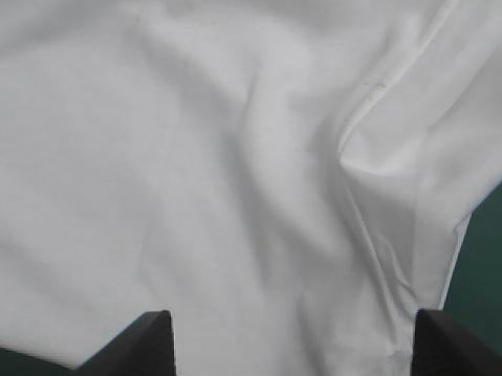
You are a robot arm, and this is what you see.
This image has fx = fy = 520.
Input: To aim at the T-shirt at (161, 141), where should the TCP go, across and up or down in inches?
Output: Left 2.6 inches; up 0.5 inches
Input: Distance between end-effector fingertips and the cover at (211, 215) in inches?
Output: Approx. 5.8 inches
Input: How much reach is still needed along the approach axis to get level with the T-shirt at (161, 141) in inches?
Output: Approx. 6.3 inches
